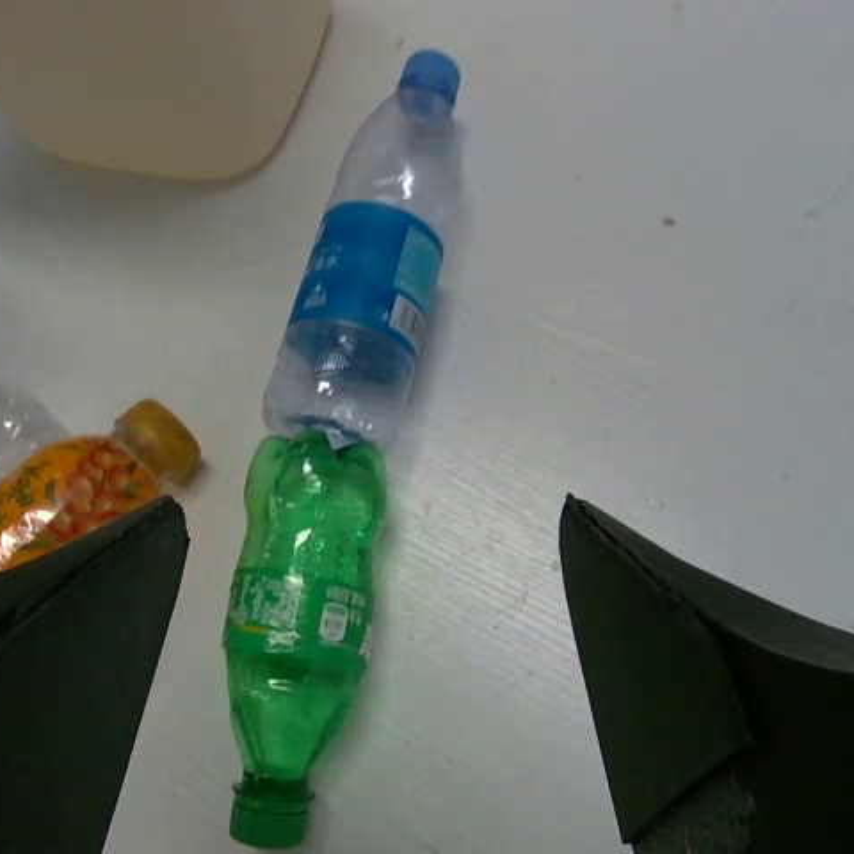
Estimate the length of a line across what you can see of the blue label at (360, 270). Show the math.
True span ≈ 6.0 cm
Endpoints: (310, 258), (434, 288)
Apparent span = √((434 − 310)² + (288 − 258)²) = 128 px
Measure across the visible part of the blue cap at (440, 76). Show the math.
True span ≈ 3.1 cm
Endpoints: (406, 64), (460, 83)
Apparent span = √((460 − 406)² + (83 − 64)²) = 57 px
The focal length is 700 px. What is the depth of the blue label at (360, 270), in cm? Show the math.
Distance from the camera = focal length × true span / apparent span = 700 × 6.0 / 128 = 32.8 cm
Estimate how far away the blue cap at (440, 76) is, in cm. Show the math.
Distance from the camera = focal length × true span / apparent span = 700 × 3.1 / 57 = 38.1 cm
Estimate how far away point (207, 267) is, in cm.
39.5
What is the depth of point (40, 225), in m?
0.421
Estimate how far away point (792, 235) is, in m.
0.363
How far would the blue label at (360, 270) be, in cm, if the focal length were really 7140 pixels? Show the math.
Distance from the camera = focal length × true span / apparent span = 7140 × 6.0 / 128 = 334.7 cm
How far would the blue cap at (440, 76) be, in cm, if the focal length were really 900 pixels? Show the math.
Distance from the camera = focal length × true span / apparent span = 900 × 3.1 / 57 = 48.9 cm
